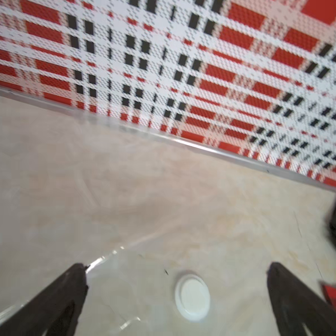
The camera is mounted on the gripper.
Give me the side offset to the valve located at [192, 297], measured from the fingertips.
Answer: right by 27 millimeters
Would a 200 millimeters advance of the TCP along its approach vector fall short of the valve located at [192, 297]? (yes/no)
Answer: no
